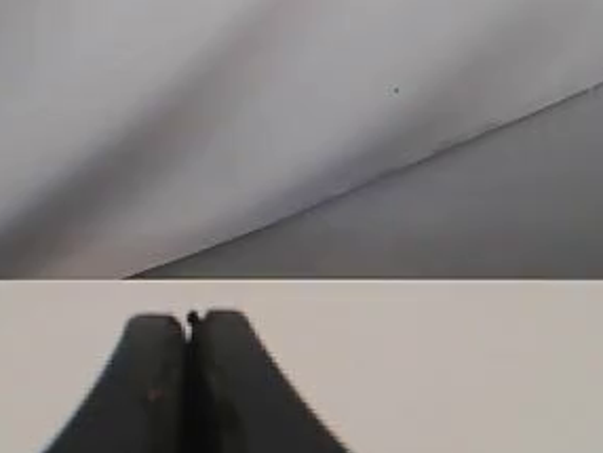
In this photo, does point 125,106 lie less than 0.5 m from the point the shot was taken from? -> Nope
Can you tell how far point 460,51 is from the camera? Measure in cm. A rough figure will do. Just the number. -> 91
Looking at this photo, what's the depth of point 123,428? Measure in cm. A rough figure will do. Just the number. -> 9
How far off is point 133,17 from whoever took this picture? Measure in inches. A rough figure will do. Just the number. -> 32
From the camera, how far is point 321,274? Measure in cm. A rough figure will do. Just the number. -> 98
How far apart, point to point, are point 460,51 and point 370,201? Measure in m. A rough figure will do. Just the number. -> 0.15
